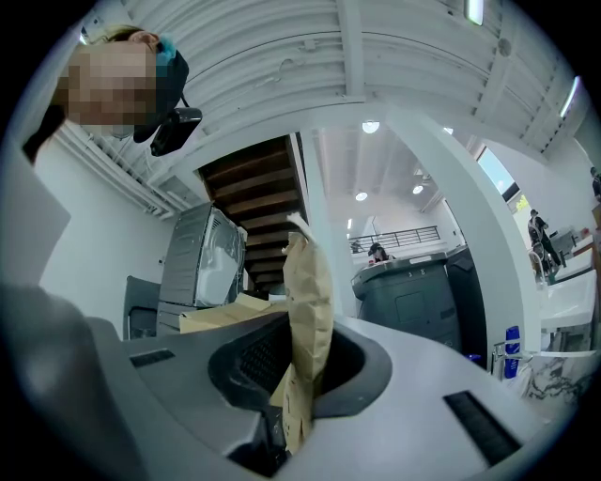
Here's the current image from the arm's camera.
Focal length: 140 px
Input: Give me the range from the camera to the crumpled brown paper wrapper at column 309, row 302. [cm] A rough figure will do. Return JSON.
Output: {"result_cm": 8}
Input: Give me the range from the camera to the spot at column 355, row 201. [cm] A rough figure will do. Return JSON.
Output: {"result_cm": 460}
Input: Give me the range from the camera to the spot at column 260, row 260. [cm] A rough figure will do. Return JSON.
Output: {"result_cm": 240}
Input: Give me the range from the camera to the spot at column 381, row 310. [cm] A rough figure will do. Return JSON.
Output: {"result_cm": 61}
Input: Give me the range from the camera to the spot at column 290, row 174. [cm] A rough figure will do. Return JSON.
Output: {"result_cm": 160}
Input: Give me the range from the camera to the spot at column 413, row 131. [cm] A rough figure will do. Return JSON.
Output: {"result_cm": 73}
